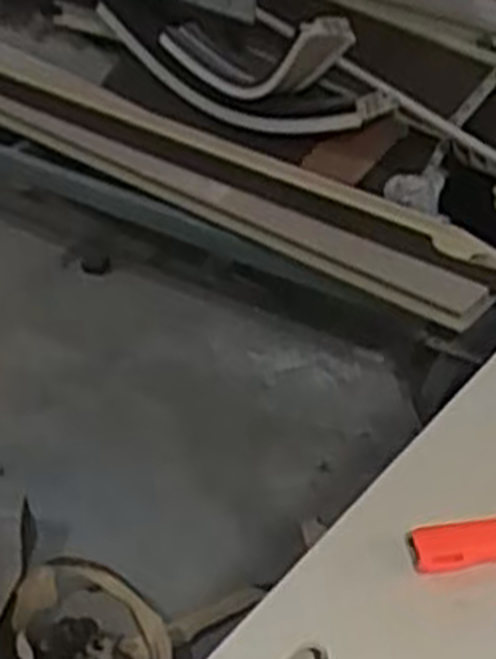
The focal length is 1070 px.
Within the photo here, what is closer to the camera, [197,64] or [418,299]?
[418,299]

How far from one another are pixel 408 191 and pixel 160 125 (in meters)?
0.452

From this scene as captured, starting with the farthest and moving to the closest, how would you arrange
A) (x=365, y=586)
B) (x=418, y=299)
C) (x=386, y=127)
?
(x=386, y=127), (x=418, y=299), (x=365, y=586)

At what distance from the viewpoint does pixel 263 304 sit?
2.247m

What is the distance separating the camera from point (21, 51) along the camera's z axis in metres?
2.507

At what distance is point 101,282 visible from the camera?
98.69 inches

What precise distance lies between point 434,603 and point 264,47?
5.697ft

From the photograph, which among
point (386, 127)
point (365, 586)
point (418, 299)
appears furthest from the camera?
point (386, 127)

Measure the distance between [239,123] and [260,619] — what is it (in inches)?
57.44

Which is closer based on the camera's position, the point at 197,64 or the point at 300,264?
the point at 300,264

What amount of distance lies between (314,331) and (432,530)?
1510 mm

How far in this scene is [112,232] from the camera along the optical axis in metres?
2.533

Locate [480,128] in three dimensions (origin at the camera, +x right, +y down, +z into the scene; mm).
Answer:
(455, -388, 2125)

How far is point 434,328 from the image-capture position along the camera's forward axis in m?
1.800

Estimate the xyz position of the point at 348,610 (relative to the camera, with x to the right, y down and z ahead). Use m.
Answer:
(0.058, 0.163, 0.605)

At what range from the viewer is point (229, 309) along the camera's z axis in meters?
2.324

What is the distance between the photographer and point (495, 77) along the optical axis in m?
2.088

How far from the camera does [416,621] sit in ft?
1.968

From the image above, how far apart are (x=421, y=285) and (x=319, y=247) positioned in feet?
0.618

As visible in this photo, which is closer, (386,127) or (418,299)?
(418,299)

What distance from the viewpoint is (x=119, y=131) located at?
2062mm

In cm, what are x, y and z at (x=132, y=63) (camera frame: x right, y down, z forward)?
(-21.9, -50.3, 213.5)

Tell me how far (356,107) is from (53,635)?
1.043 meters
